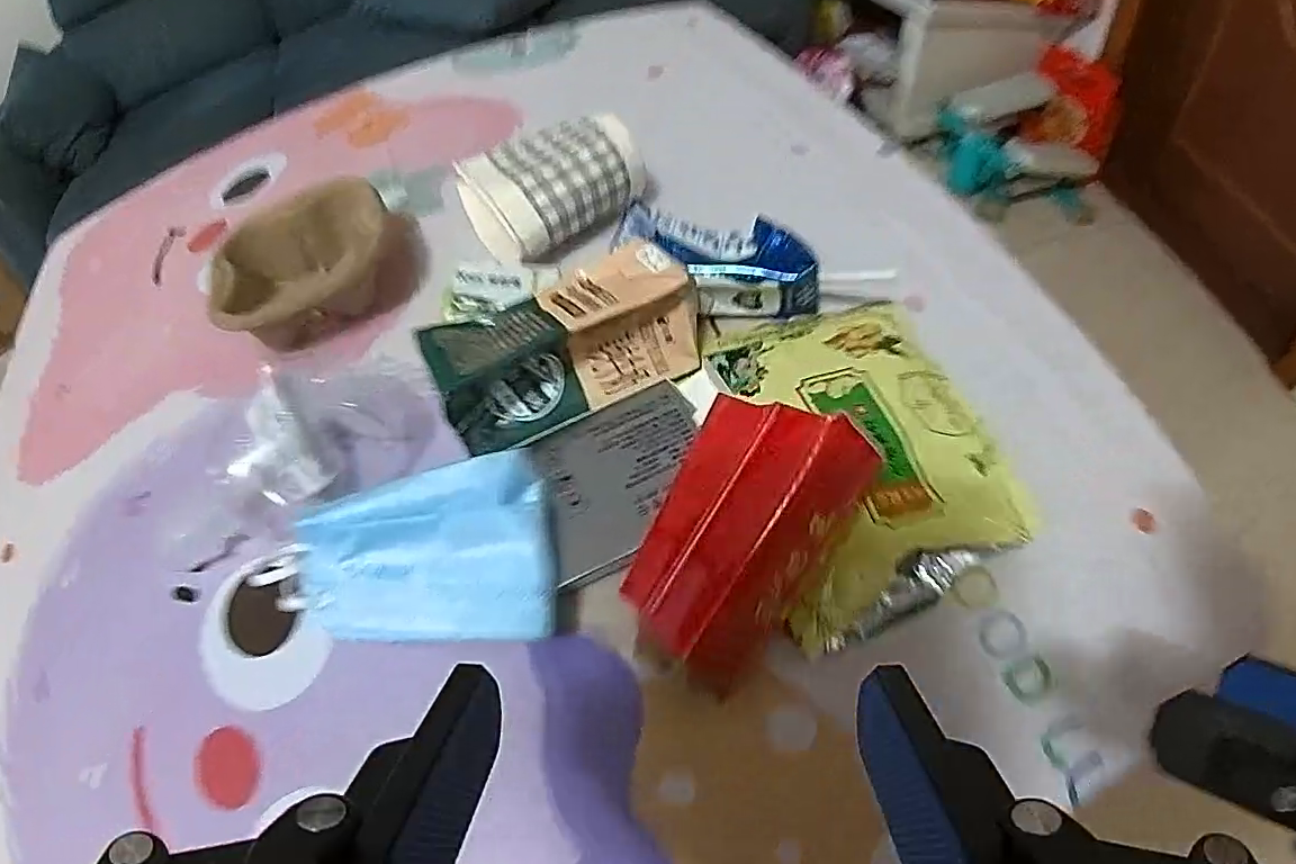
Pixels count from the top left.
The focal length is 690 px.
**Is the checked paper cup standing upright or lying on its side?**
Lying on its side

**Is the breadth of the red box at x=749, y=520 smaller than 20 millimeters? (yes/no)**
no

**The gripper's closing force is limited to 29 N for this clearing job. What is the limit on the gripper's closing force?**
The closing force is limited to 29 N.

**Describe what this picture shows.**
Gripper jaws reach towards a table with a cartoon-patterned cover, where empty-looking packaging, a blue face mask, a checked cup and a brown bowl are scattered, with a dark sofa behind.

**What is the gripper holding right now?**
Nothing

